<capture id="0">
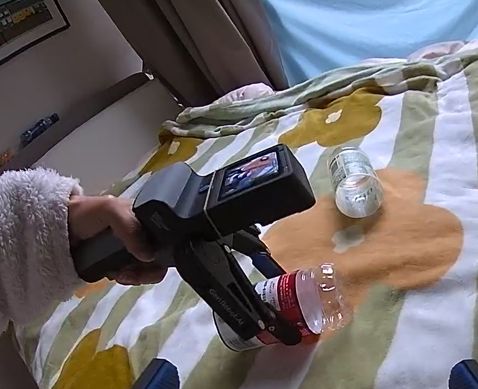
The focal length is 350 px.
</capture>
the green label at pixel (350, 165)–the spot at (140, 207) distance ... 29.5 centimetres
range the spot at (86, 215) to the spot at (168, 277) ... 31.9 centimetres
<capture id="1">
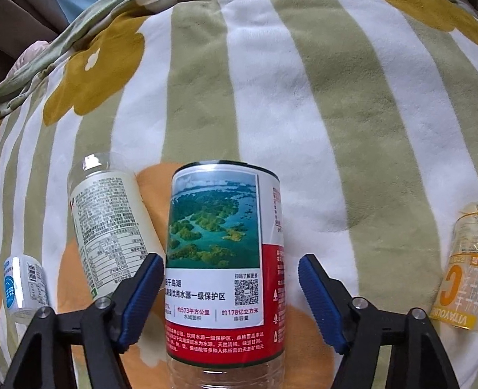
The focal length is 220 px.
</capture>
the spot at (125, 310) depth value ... 7.0 centimetres
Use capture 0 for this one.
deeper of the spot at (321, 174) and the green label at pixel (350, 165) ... the spot at (321, 174)
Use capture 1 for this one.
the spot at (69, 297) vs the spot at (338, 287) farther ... the spot at (69, 297)
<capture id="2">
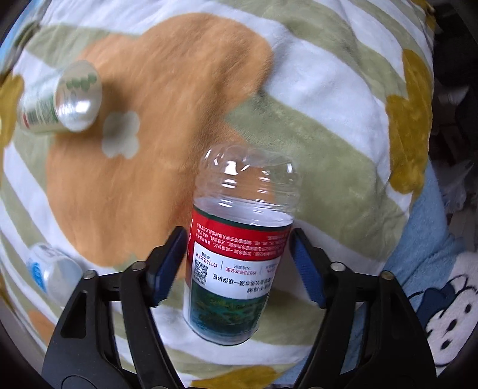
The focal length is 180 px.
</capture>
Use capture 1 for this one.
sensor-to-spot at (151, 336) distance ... 15.0 centimetres
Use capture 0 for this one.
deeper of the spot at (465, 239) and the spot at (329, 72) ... the spot at (329, 72)
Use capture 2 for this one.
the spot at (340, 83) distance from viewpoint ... 13.1 centimetres
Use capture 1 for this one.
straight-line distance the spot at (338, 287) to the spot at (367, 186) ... 9.5 centimetres
